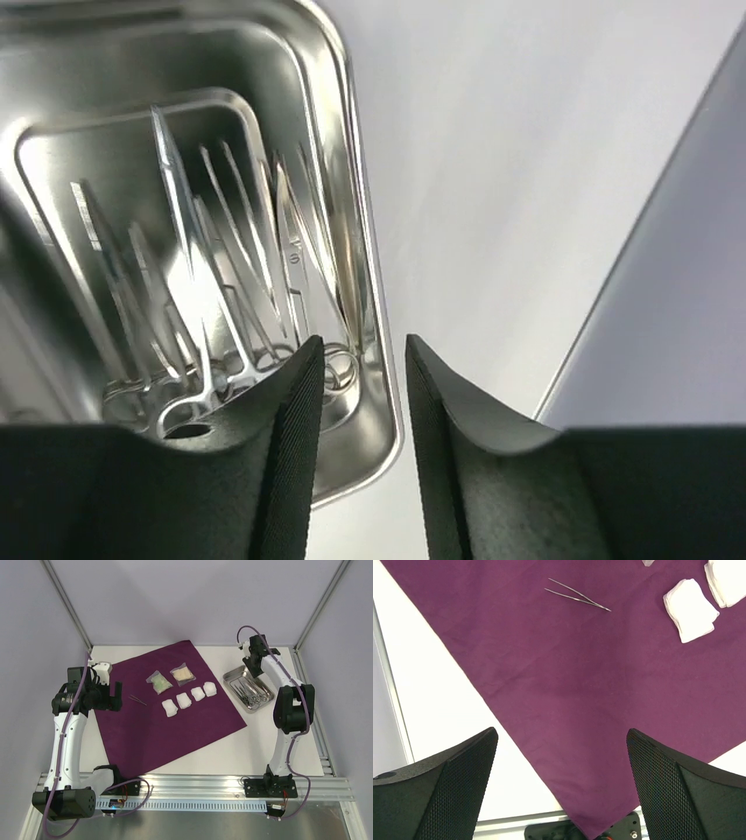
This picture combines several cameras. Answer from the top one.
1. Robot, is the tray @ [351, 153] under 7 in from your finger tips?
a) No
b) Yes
b)
